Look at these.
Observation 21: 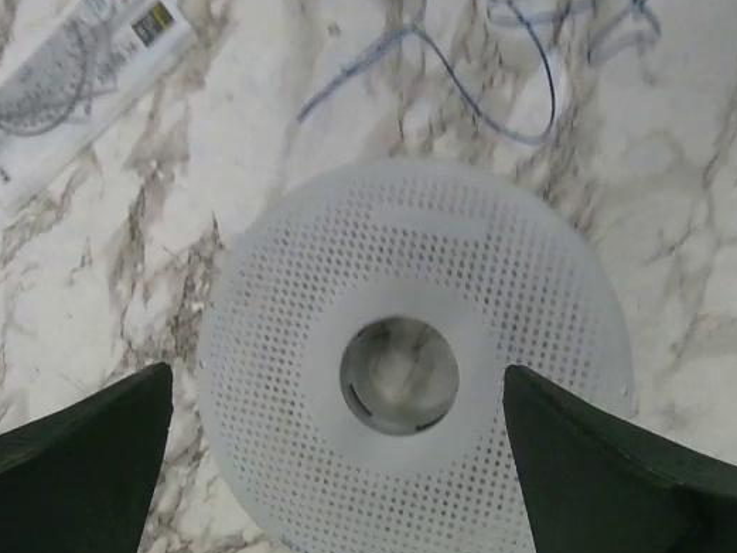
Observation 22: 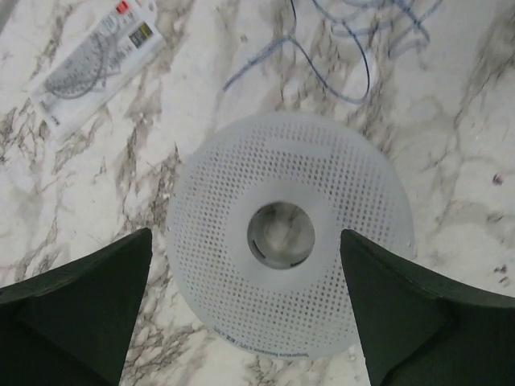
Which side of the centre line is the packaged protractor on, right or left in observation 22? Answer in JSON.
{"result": "left"}
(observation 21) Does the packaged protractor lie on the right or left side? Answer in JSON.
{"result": "left"}
